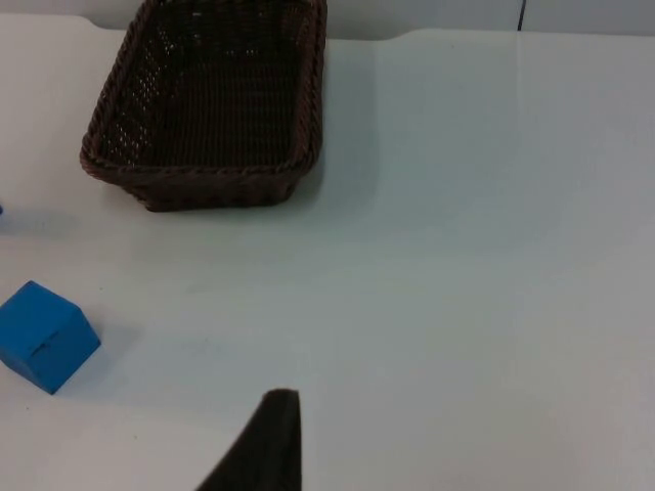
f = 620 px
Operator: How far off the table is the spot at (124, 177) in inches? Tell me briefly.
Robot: It's 2.3 in up.
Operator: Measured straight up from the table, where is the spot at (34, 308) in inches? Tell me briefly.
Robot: It's 2.1 in up.
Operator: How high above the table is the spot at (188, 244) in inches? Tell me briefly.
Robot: Its height is 0.0 in.
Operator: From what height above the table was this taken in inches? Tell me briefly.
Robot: The camera is at 15.4 in.
